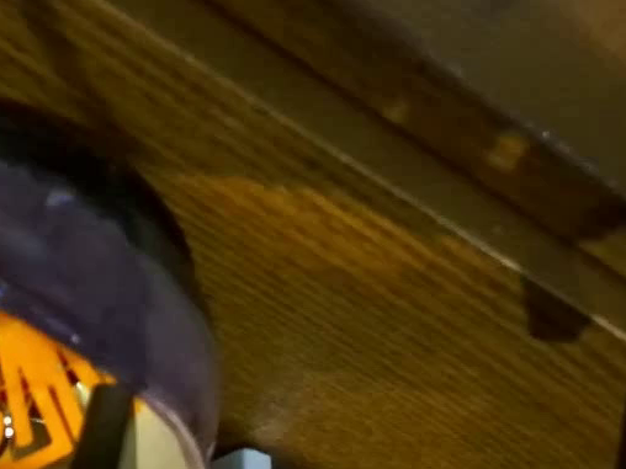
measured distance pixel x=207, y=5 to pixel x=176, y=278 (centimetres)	4.6
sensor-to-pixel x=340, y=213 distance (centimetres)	16.4
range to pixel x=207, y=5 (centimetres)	15.0
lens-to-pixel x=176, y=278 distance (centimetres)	15.5
